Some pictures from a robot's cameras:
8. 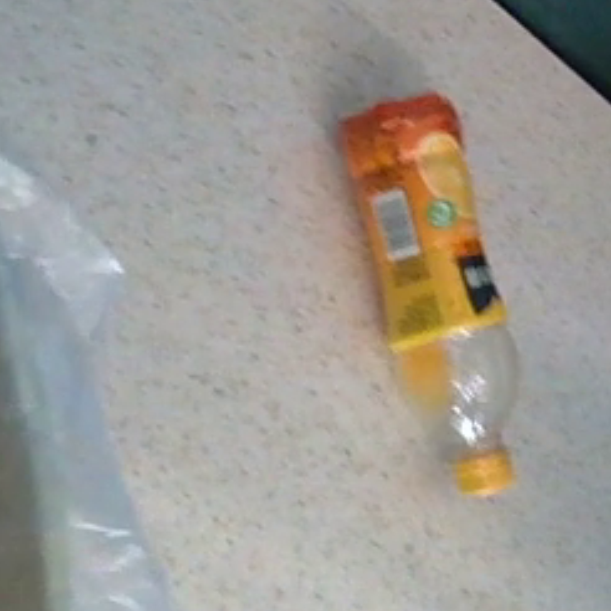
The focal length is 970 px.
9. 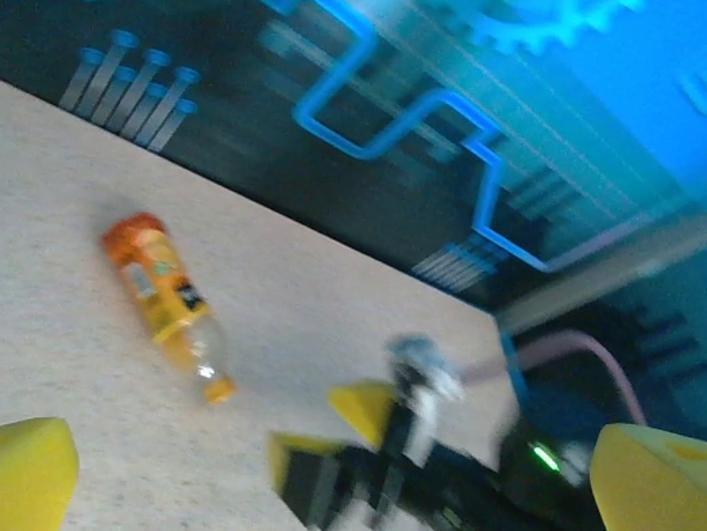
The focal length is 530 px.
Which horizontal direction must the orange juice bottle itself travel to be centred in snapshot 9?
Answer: right
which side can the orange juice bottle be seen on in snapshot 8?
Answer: right
